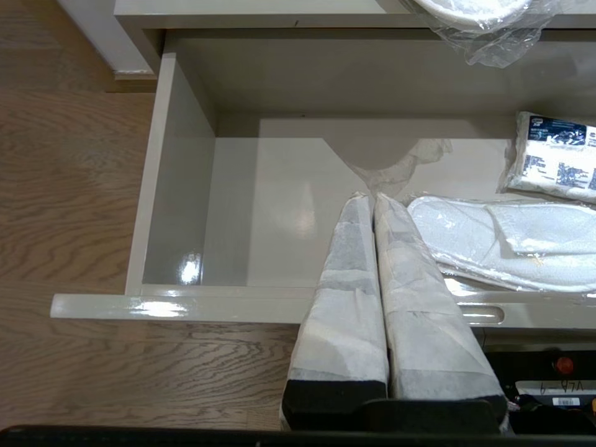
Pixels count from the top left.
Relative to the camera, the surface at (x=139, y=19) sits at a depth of 40cm.
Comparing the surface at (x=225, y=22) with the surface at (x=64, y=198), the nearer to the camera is the surface at (x=225, y=22).
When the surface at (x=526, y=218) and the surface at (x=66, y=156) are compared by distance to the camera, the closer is the surface at (x=526, y=218).
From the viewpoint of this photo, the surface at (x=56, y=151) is 109cm away.
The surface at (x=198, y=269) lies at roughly 52cm from the camera.
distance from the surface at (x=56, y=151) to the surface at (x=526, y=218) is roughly 110cm
